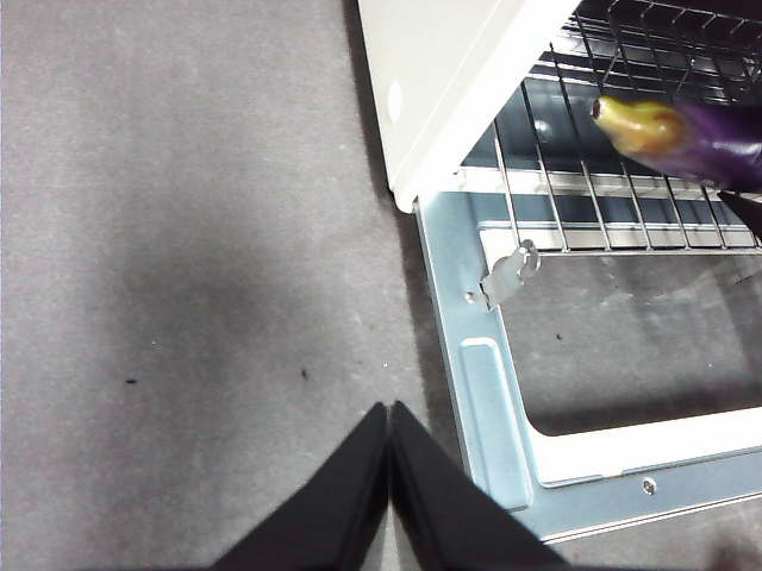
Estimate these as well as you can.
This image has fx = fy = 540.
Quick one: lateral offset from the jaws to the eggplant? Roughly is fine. 157 mm right
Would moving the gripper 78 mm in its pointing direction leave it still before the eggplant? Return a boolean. true
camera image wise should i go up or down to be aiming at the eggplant up
